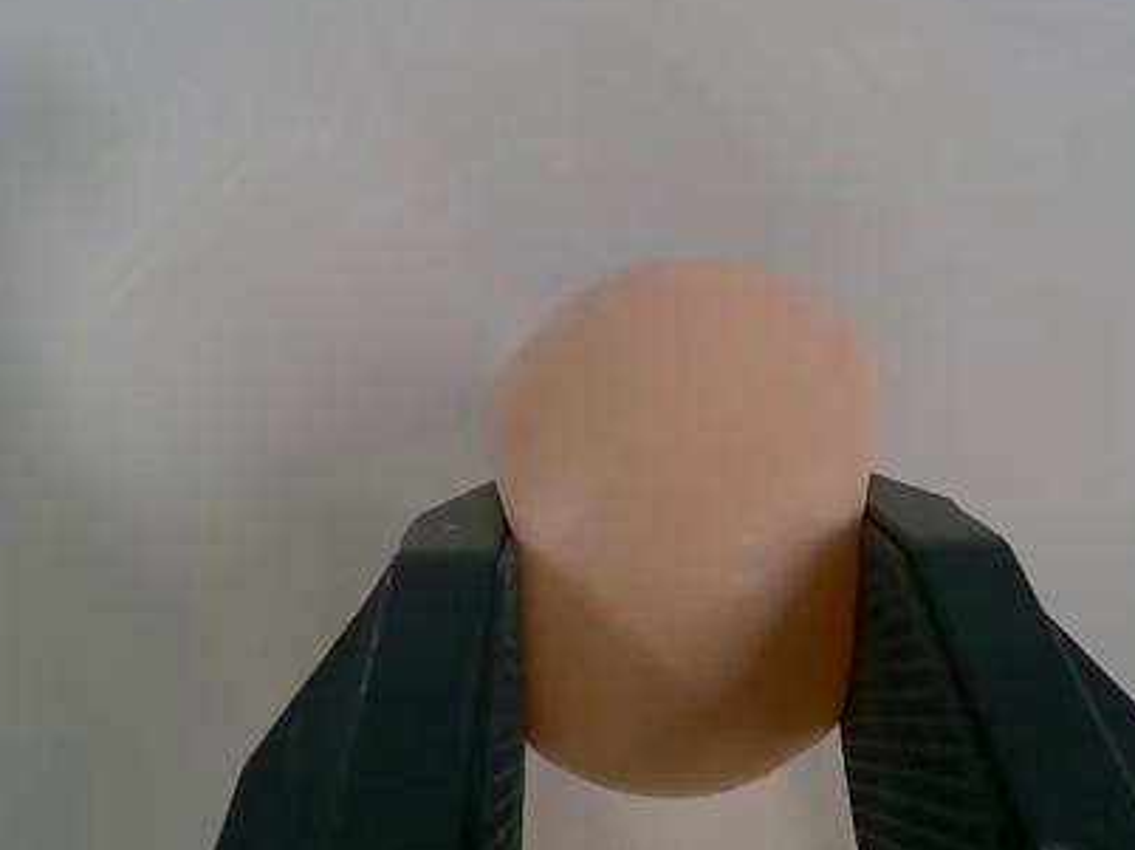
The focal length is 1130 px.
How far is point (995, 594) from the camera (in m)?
0.071
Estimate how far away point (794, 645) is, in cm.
8.1
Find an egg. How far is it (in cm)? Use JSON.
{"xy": [693, 521], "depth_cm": 7.9}
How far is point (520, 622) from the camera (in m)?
0.081
